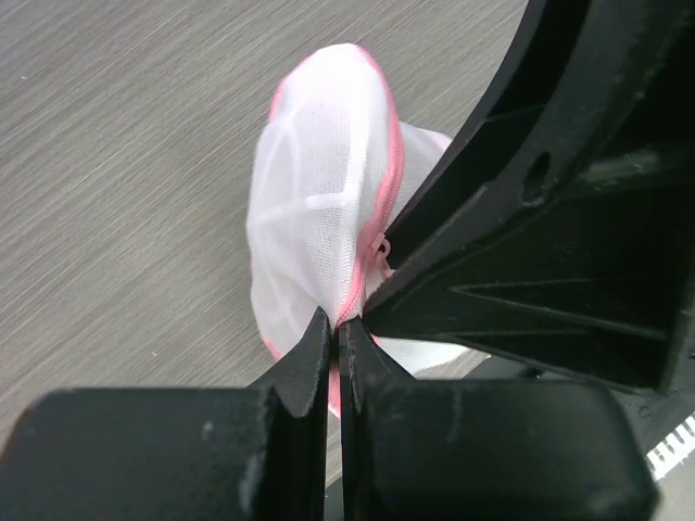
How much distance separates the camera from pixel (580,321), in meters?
Its depth is about 0.097 m.
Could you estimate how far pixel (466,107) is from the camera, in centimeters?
Maybe 37.3 cm.
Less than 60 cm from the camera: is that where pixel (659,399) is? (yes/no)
yes
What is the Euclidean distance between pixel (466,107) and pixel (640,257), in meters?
Around 0.319 m, point to point.
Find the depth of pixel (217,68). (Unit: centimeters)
Looks like 37.0 cm.
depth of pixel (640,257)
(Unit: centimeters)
About 8.7 cm from the camera.
